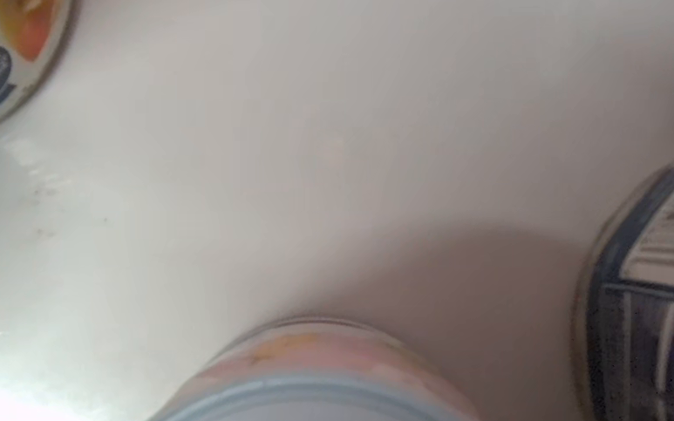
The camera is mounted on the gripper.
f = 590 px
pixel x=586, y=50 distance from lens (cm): 14.4
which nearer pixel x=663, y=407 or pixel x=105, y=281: pixel x=663, y=407
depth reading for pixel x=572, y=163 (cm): 14.3
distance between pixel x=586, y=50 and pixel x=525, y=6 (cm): 1.7
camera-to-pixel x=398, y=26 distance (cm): 14.2
